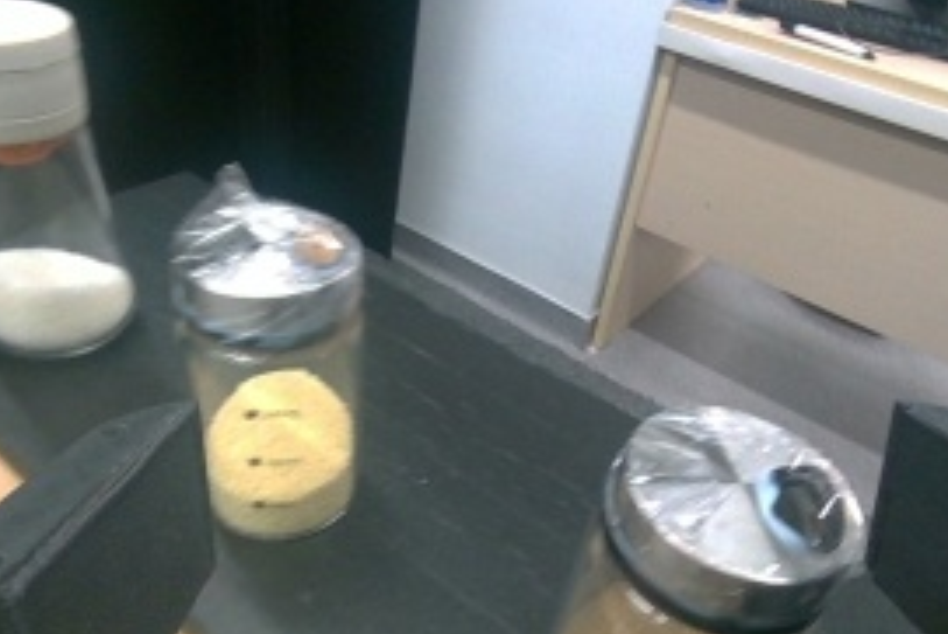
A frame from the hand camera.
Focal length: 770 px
Which side of centre would the plastic-wrapped lid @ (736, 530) appear on in a copy of this photo wrongly mirrored left-to-right once, left or right? Format: JSON
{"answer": "left"}
To hold on to the plastic-wrapped lid with a single half-width crop, which side should I cut away, left or right? Format: JSON
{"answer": "left"}
